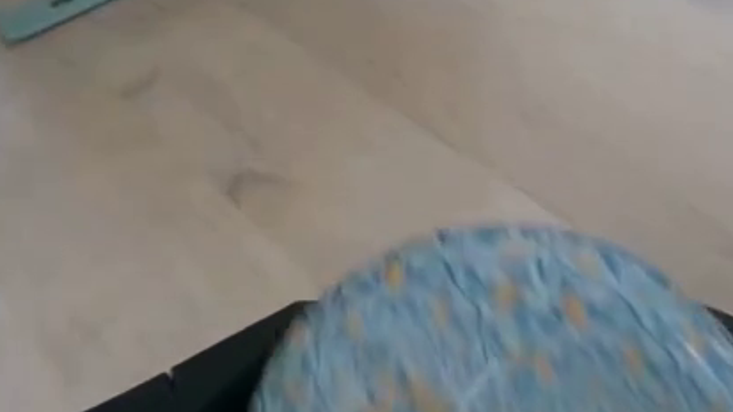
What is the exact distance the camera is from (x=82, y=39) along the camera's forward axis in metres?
0.183

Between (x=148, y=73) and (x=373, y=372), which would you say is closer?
(x=373, y=372)

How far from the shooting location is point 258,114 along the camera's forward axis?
156 millimetres

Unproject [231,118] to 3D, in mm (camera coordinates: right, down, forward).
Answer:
(-34, -23, 156)

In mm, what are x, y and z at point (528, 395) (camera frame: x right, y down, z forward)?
(18, 21, 62)

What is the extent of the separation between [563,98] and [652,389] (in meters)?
0.101

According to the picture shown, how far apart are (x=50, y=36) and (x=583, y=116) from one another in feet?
0.517

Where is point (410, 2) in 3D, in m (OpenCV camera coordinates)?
(0.014, -0.062, 0.179)

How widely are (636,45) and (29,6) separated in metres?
0.187

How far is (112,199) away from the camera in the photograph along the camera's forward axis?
5.65 inches

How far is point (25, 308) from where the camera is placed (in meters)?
0.128

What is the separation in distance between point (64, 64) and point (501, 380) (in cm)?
16.3

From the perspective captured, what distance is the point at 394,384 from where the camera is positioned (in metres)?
0.066

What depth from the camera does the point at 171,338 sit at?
119 millimetres

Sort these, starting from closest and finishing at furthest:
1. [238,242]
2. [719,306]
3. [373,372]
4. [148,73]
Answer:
[373,372], [719,306], [238,242], [148,73]

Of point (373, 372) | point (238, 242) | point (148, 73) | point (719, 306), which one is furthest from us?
point (148, 73)

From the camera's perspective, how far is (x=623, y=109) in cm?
14.3

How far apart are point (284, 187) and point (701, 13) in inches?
5.25

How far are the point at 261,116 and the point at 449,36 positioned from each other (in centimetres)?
5.9

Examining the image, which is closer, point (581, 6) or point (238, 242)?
point (238, 242)

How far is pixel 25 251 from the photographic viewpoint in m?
0.137

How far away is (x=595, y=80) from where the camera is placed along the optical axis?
15.0 cm

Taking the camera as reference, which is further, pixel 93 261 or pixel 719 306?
pixel 93 261
